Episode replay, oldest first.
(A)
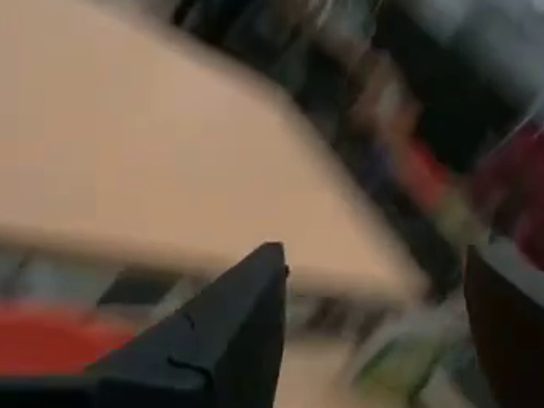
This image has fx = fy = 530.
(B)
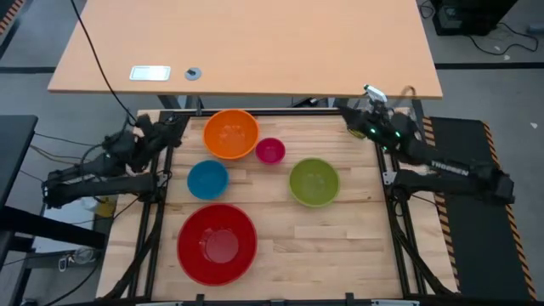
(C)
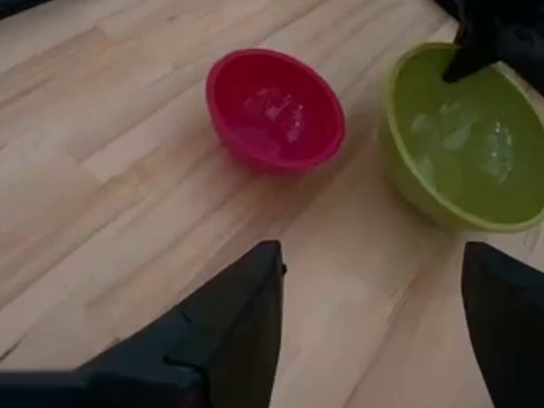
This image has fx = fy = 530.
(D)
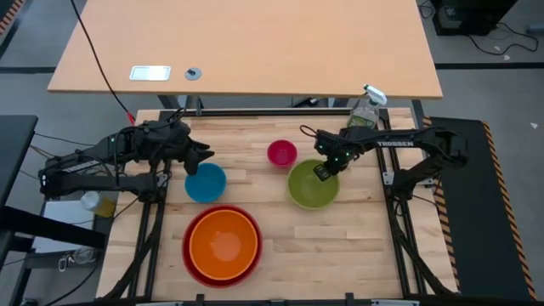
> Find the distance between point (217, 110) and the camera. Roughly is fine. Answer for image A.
The photo places point (217, 110) at a depth of 1.1 metres.
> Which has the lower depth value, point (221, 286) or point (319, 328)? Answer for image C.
Of point (221, 286) and point (319, 328), the shallower in depth is point (221, 286).
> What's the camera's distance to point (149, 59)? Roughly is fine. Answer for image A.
Relative to the camera, point (149, 59) sits at a depth of 1.0 metres.
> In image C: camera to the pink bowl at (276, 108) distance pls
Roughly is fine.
Along the camera's viewing axis, the pink bowl at (276, 108) is 0.5 metres out.
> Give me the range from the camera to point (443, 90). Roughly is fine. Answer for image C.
From the lens, point (443, 90) is about 0.5 metres away.
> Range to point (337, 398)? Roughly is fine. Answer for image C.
Point (337, 398) lies at roughly 0.4 metres from the camera.
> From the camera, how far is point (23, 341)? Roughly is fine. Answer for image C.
By my estimate, point (23, 341) is 0.3 metres from the camera.
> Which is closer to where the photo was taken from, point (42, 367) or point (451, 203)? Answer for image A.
Between point (42, 367) and point (451, 203), the one more in the foreground is point (42, 367).
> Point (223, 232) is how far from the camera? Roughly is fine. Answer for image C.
The distance between the lens and point (223, 232) is 0.4 metres.
